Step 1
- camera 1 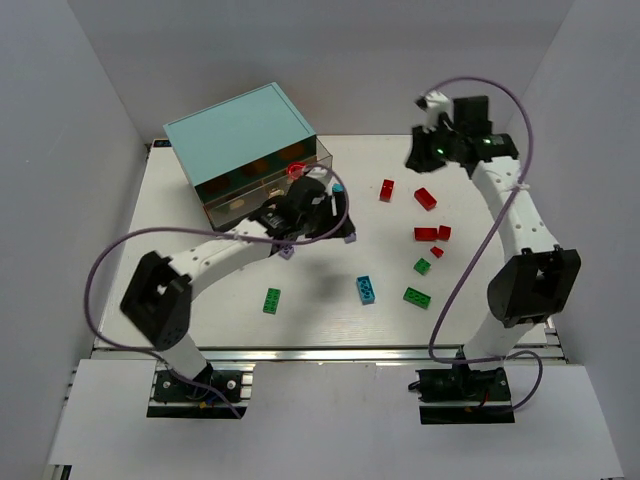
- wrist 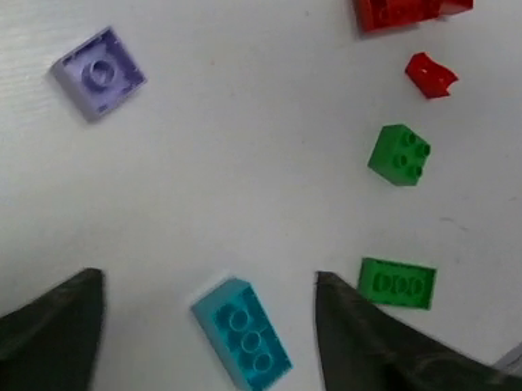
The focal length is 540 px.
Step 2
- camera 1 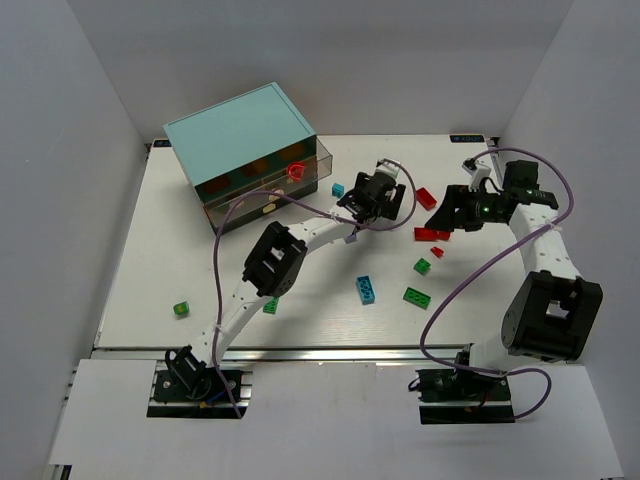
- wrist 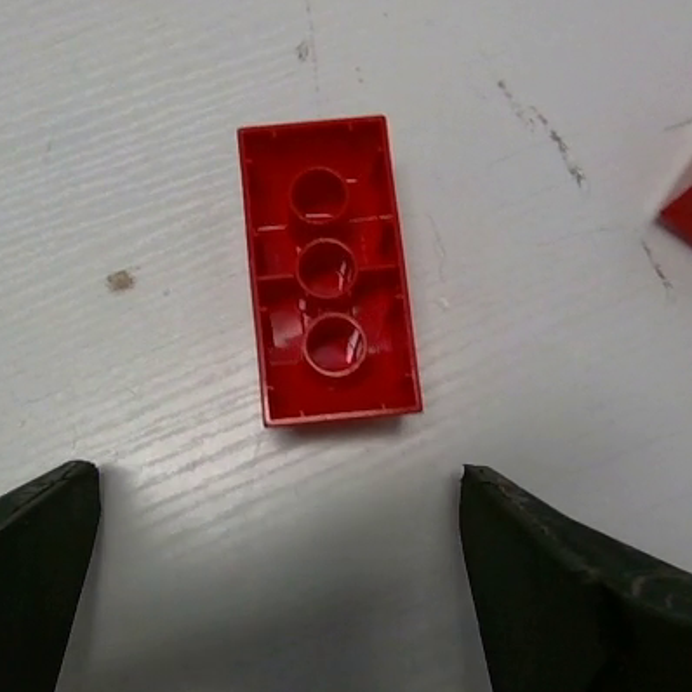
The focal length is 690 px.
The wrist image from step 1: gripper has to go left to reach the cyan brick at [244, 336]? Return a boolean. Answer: false
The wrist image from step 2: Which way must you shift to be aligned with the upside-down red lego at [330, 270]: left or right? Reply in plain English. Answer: Easy: right.
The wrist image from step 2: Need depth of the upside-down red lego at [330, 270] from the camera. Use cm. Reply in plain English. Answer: Approximately 14.6 cm.
